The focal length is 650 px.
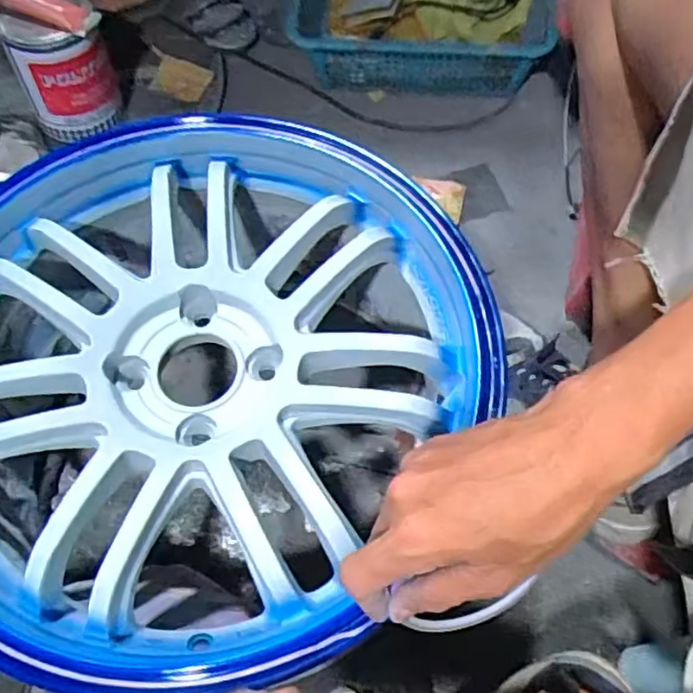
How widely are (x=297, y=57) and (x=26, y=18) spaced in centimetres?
30.4

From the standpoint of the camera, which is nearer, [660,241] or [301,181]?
[660,241]

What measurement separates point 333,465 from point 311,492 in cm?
20.3

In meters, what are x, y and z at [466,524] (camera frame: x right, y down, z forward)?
(0.054, 0.081, 0.297)

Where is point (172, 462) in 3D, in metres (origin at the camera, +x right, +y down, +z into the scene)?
(-0.116, 0.078, 0.432)

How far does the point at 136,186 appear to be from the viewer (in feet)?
1.783

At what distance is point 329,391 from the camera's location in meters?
0.443

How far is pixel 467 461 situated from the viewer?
314 millimetres

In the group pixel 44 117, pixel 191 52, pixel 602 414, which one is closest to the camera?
pixel 602 414

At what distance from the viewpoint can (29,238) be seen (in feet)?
1.696

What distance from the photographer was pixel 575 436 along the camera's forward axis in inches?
11.71

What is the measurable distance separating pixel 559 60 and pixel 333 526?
0.614 meters

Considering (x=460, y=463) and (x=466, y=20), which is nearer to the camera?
(x=460, y=463)

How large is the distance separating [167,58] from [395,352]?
0.564 meters

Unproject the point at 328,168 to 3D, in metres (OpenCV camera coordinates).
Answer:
(-0.015, -0.145, 0.539)

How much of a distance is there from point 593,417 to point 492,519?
0.065 m

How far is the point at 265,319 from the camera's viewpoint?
0.489 m

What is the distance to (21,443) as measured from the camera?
0.427m

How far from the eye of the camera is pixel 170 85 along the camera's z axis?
31.19 inches

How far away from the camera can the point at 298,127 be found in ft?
1.760

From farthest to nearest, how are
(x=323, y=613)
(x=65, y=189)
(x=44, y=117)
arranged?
(x=44, y=117), (x=65, y=189), (x=323, y=613)

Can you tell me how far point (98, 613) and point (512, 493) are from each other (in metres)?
0.258

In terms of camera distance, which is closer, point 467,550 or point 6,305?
point 467,550
